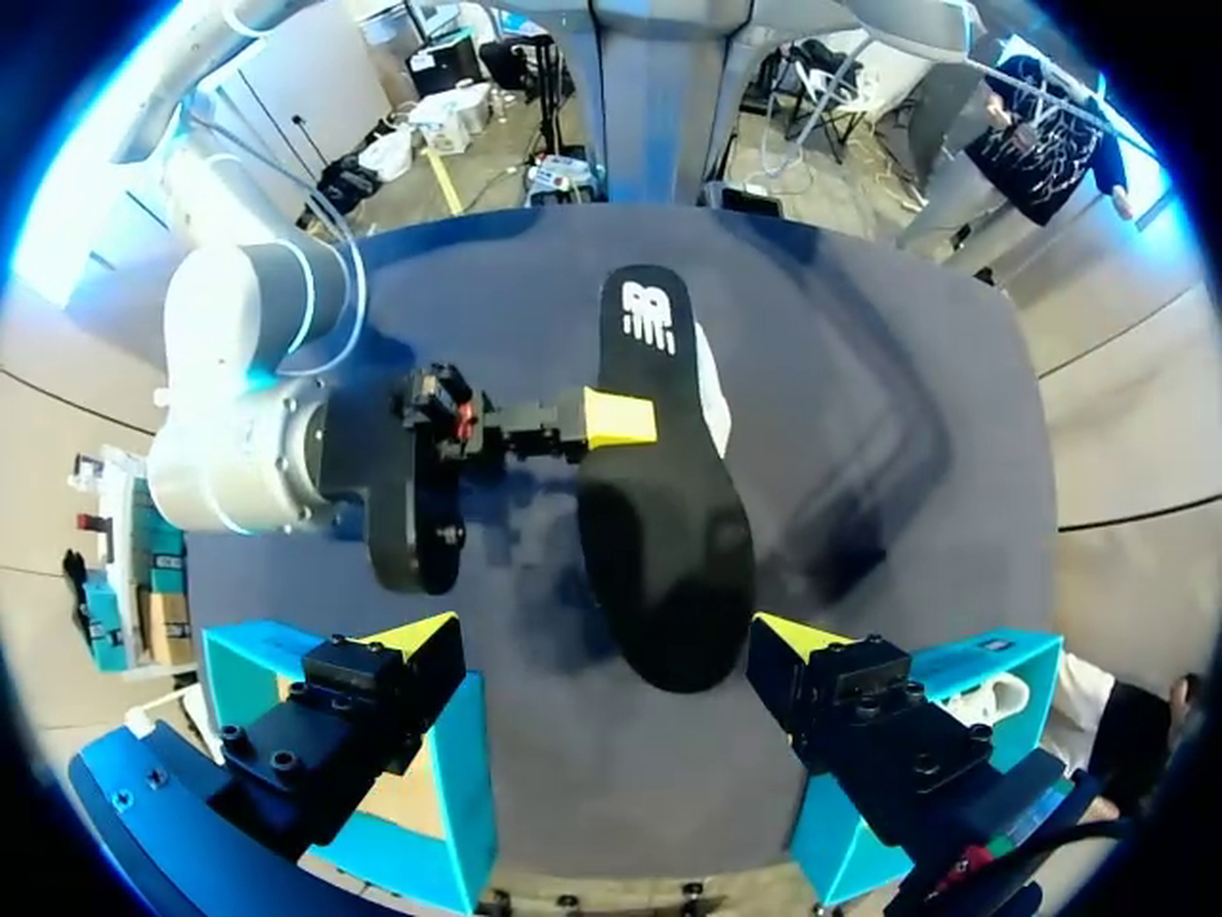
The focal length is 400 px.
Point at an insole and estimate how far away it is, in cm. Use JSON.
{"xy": [669, 518], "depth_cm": 20.0}
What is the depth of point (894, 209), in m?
1.420
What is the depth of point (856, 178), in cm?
147.2
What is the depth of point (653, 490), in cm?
20.3
